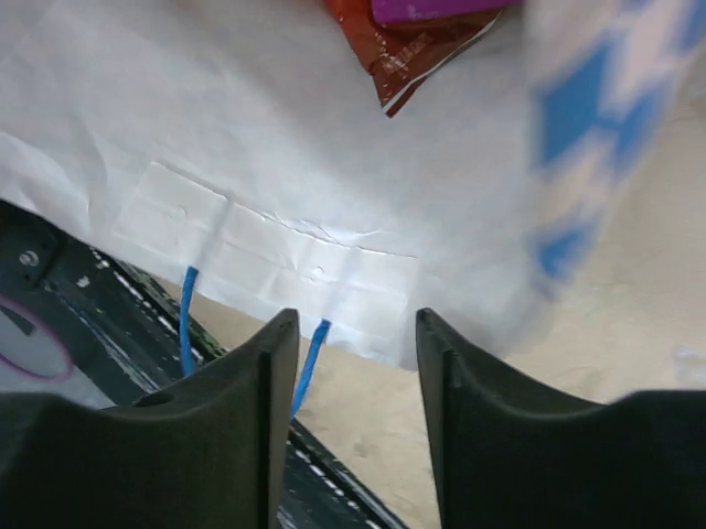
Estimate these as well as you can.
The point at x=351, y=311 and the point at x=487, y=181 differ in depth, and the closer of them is the point at x=487, y=181.
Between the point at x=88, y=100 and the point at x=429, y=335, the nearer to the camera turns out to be the point at x=429, y=335.
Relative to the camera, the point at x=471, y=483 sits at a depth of 7.8cm.
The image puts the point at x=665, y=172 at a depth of 25.0cm.
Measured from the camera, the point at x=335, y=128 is 29.6cm away.
